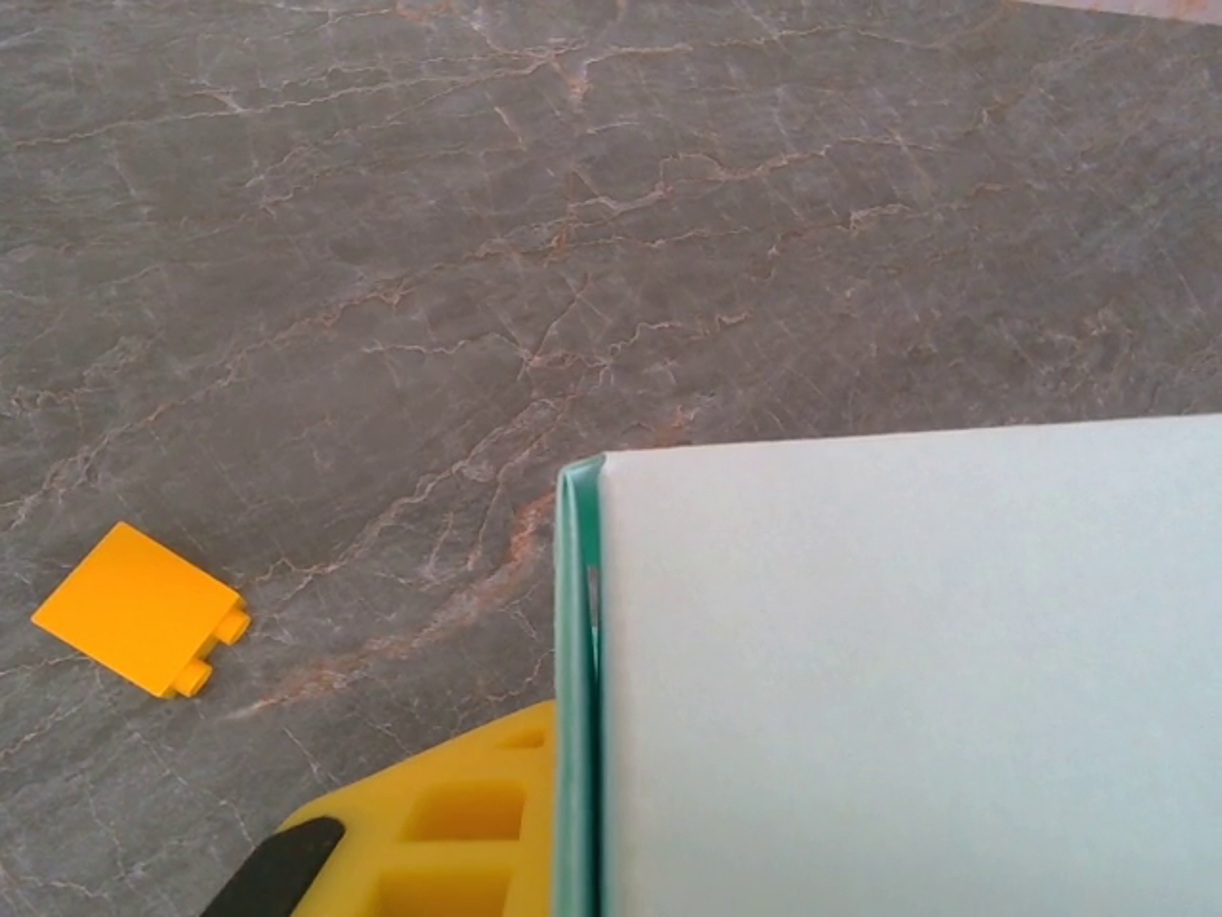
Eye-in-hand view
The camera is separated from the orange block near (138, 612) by 197 millimeters.
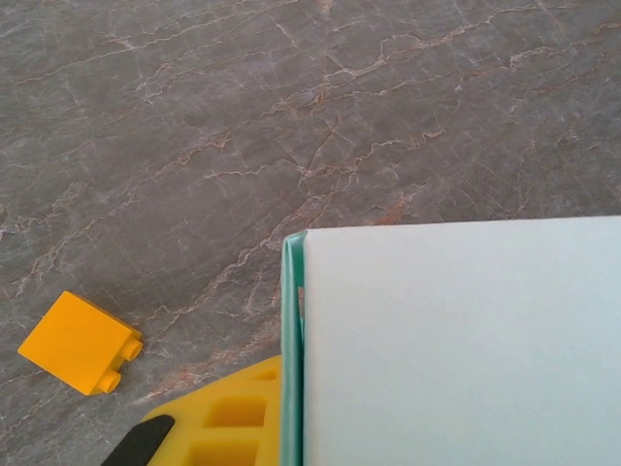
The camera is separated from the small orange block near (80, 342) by 170 millimeters.
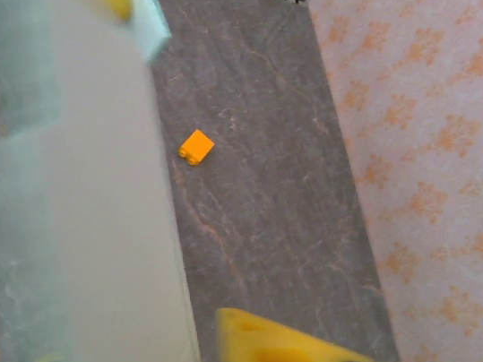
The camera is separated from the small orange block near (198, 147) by 463 millimeters.
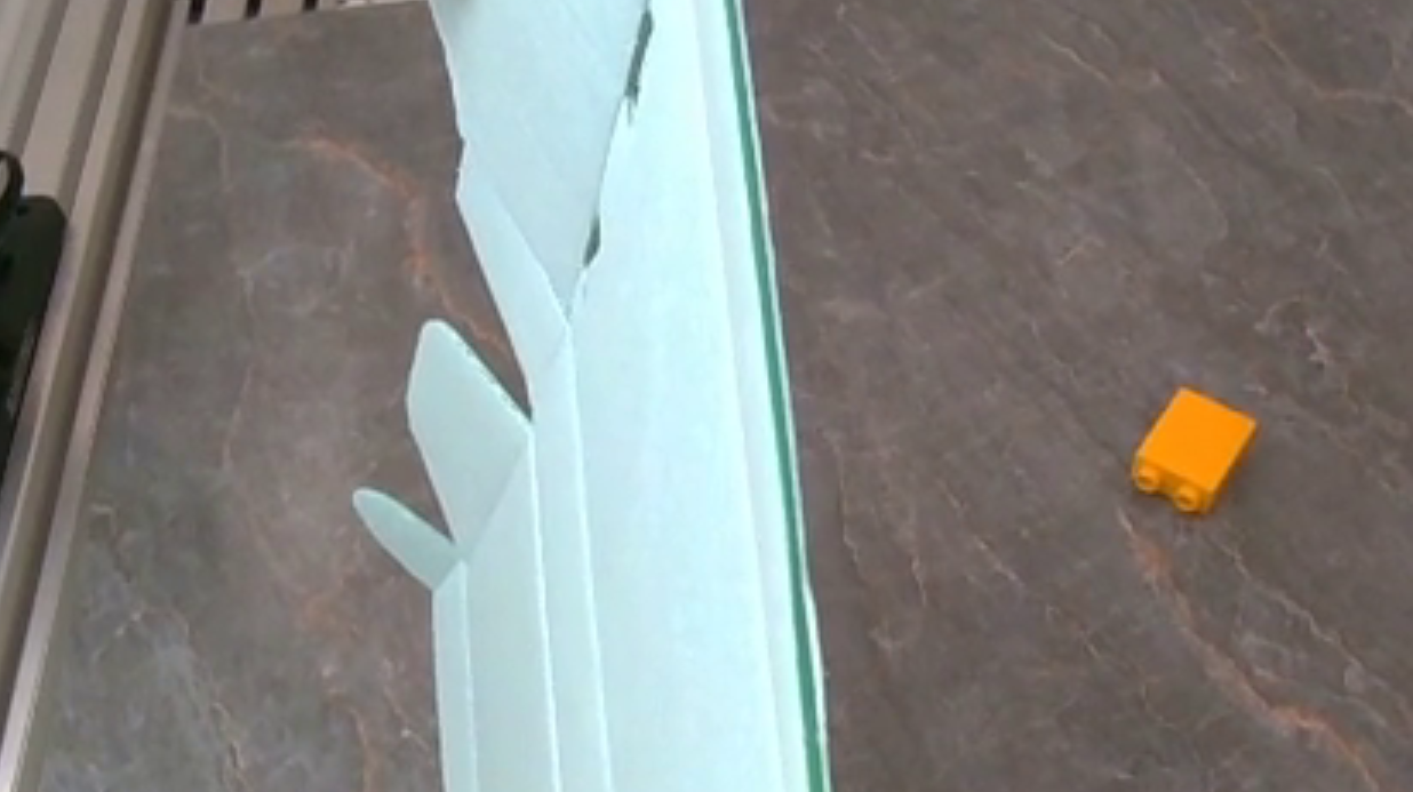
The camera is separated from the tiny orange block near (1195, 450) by 494 millimeters.
